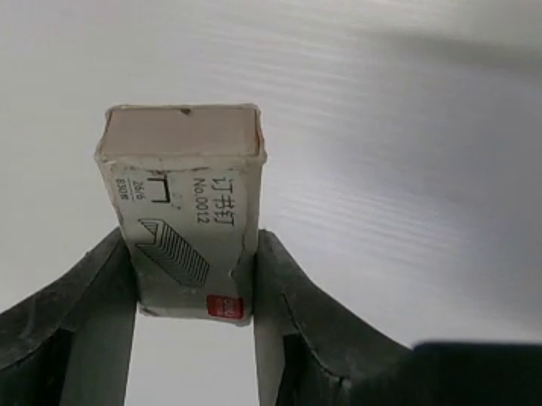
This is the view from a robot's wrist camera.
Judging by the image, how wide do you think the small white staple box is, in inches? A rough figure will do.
1 inch
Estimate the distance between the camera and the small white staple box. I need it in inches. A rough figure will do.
4 inches
